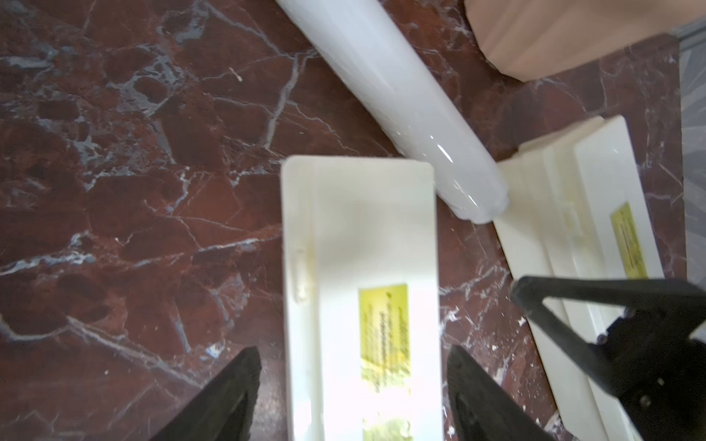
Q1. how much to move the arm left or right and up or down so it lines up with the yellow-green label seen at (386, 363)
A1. right 2.0 cm, down 4.4 cm

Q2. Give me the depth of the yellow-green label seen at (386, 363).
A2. 14.0 cm

